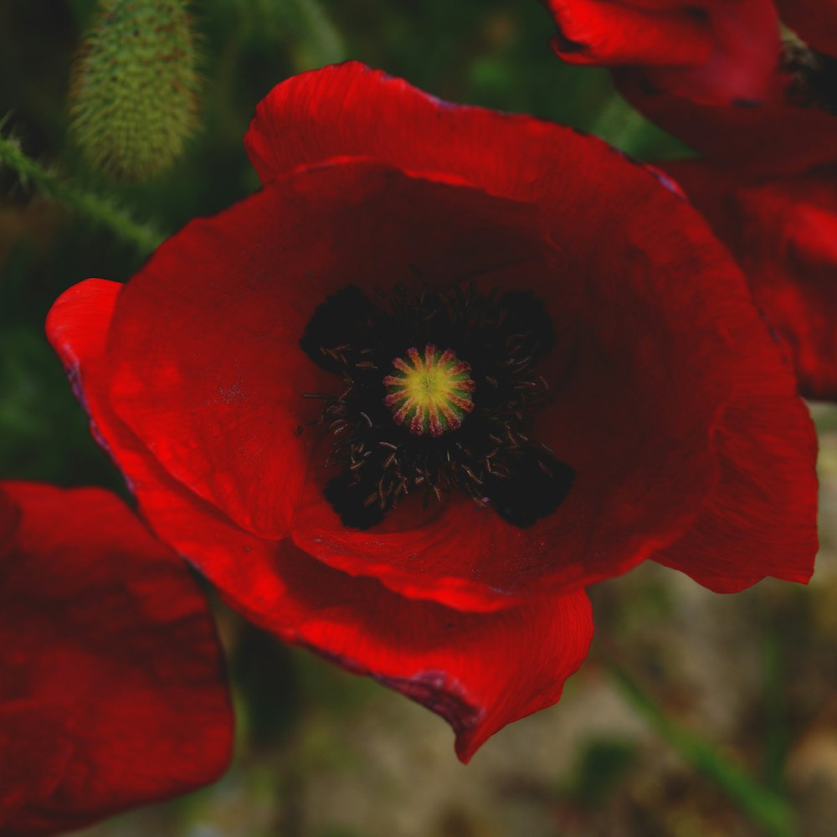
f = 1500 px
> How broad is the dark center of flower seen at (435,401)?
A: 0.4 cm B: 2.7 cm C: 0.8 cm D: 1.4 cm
B
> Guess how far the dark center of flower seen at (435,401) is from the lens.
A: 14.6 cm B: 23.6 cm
A
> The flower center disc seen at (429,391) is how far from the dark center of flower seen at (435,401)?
0.1 cm.
